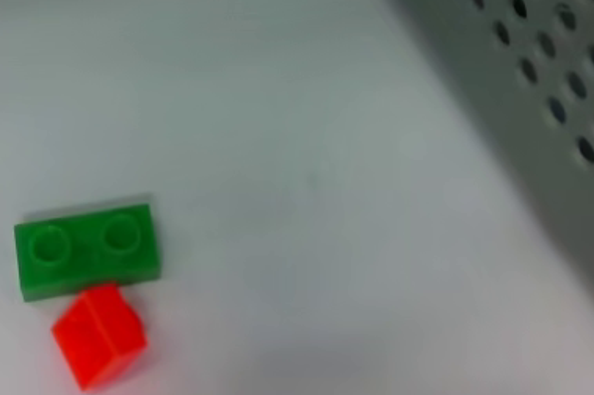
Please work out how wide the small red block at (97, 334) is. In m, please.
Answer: Close to 0.018 meters.
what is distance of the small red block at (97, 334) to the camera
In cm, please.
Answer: The camera is 20.9 centimeters from the small red block at (97, 334).
